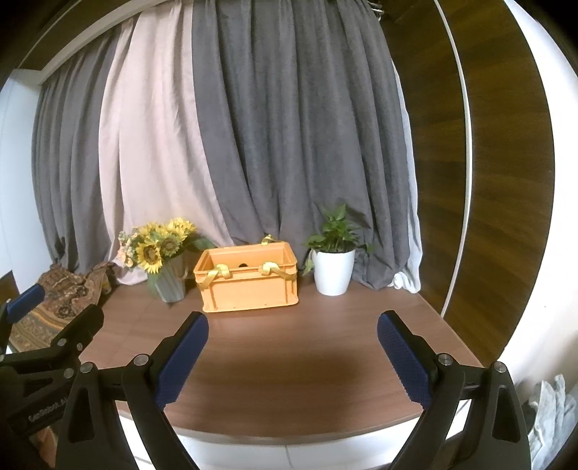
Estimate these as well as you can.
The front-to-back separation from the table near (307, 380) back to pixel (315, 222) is 0.417 m.
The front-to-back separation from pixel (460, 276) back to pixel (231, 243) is 0.372 m.
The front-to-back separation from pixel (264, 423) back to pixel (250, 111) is 0.291 m.
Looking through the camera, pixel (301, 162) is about 0.658 m away.
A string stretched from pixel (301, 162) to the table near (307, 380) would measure 0.597 m.
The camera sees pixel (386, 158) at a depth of 0.585 m.
